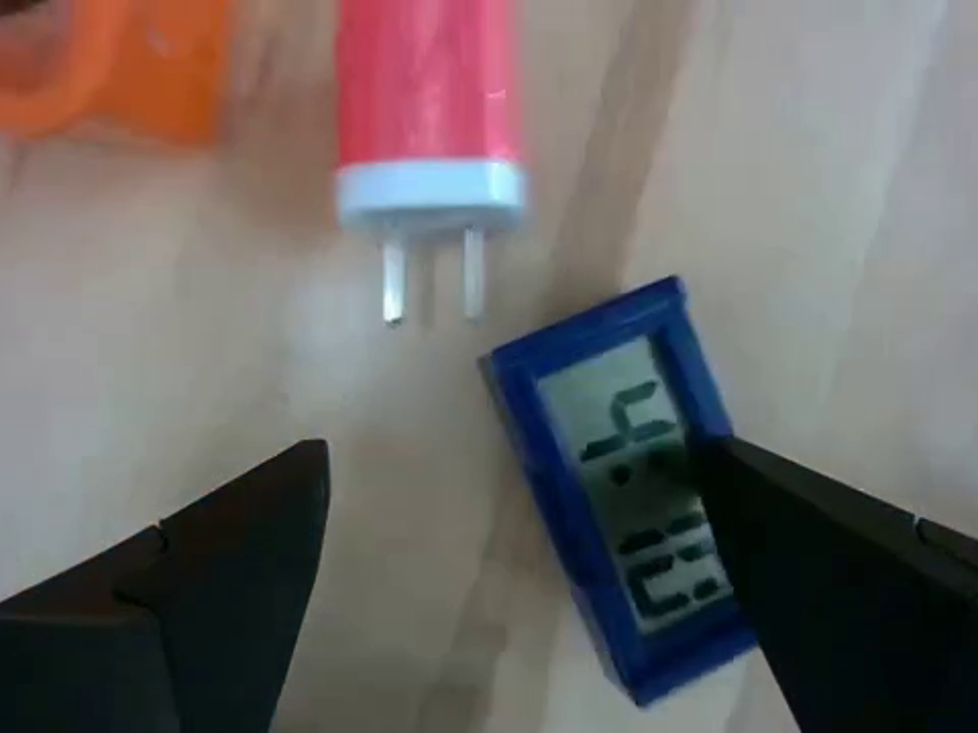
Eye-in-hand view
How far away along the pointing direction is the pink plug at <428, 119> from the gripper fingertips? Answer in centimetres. approx. 1.5cm
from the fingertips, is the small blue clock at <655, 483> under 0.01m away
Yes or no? no
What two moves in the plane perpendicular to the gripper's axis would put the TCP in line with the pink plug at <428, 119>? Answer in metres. left 0.017m; up 0.054m
